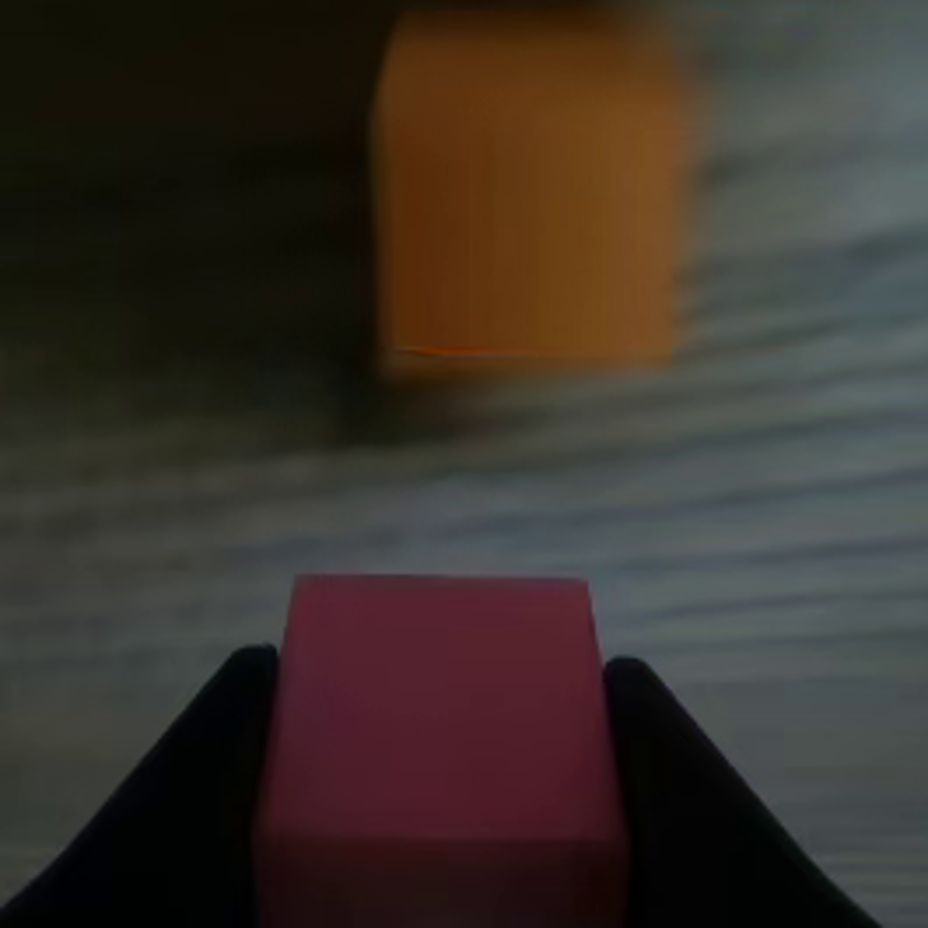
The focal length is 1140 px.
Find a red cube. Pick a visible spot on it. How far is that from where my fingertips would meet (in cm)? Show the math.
Where the fingertips would meet: pixel (425, 727), depth ≈ 9.6 cm
Red cube: pixel (435, 828), depth ≈ 7.5 cm
Forward = object depth - fingertip depth = 7.5 - 9.6 = -2.1 cm
Right of the fingertips ≈ 0.1 cm
Down from the fingertips ≈ -0.1 cm
Distance = √(forward² + right² + down²) = √((-2.1)² + 0.1² + (-0.1)²) = 2.1 cm
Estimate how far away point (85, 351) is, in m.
0.14
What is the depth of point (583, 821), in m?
0.07
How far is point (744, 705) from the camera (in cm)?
15.9
